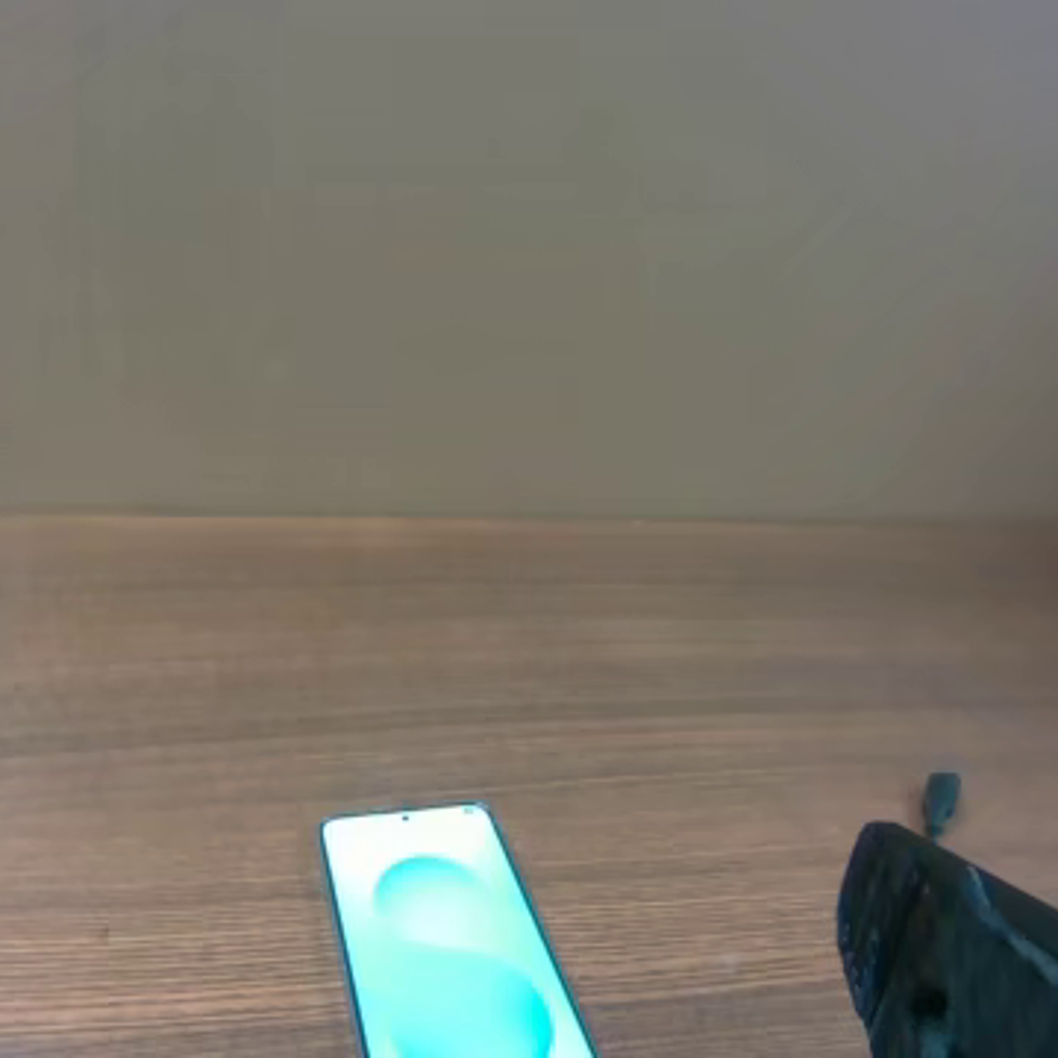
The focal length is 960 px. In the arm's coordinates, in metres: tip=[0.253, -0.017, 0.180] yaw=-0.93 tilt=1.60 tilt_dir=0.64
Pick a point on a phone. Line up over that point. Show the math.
Phone: at (459, 988)
Spot straight below the gripper: below the image
Error right in the image ≈ 0.037 m
Error up in the image ≈ 0.143 m
Image right, in the arm's axes = (cos(yaw), sin(yaw)) = (cos(-0.93), sin(-0.93)) = (0.598, -0.802)
Image up, in the arm's axes = (-sin(yaw), cos(yaw)) = (0.802, 0.598)
Move = error right × image right + error up × image up = 0.037 × (0.598, -0.802) + 0.143 × (0.802, 0.598) = (0.137, 0.056) m
Target = tip + move = (0.253, -0.017) + (0.137, 0.056) = (0.390, 0.039) m
Distance to move = √(0.137² + 0.056²) = 0.148 m
Lined up to begin with (within 0.02 m)? 0.148 ≥ 0.02, so no
